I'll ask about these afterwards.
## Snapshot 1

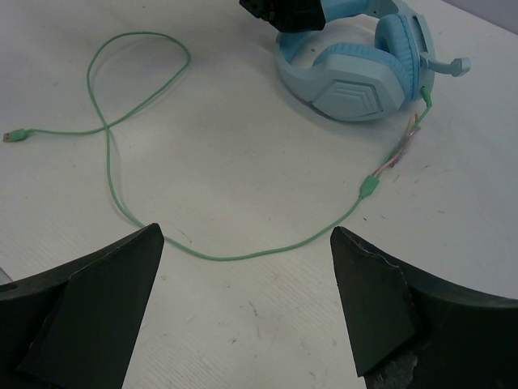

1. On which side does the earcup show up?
right
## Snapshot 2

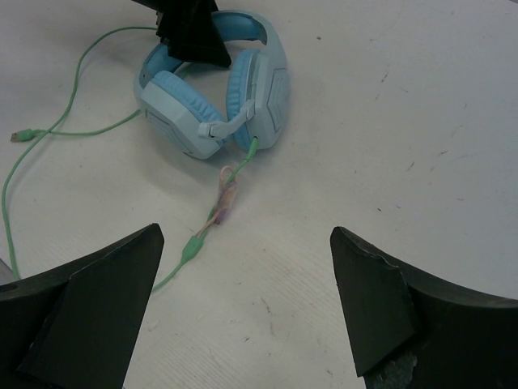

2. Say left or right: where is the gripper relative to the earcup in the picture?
right
